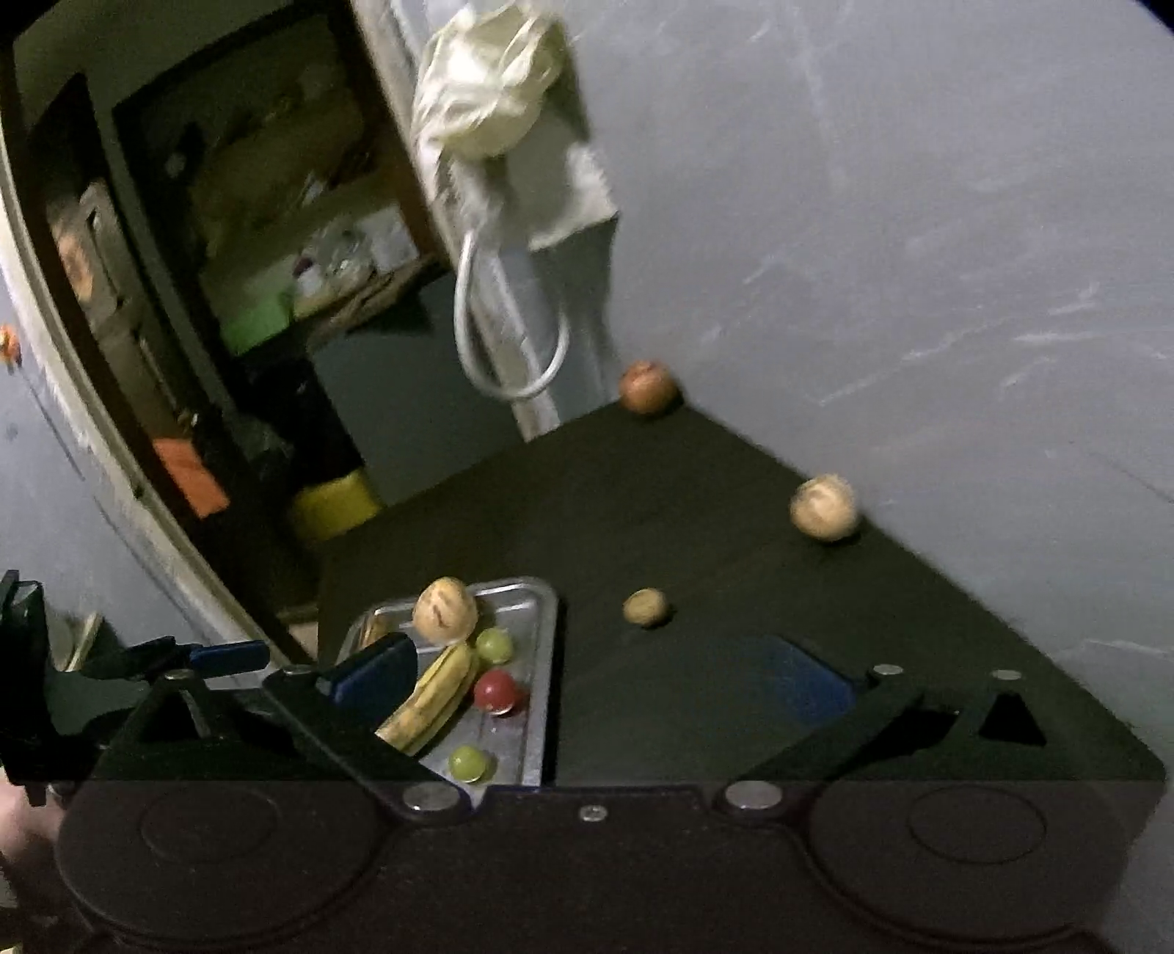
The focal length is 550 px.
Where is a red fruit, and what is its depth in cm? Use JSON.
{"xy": [495, 693], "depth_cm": 35.9}
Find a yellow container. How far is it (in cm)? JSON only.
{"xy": [323, 511], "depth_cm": 172.7}
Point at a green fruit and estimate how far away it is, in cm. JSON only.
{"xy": [495, 647], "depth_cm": 40.5}
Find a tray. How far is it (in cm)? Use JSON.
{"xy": [523, 604], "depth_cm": 45.6}
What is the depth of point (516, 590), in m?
0.456
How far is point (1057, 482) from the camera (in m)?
0.223
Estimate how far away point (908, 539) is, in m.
0.378
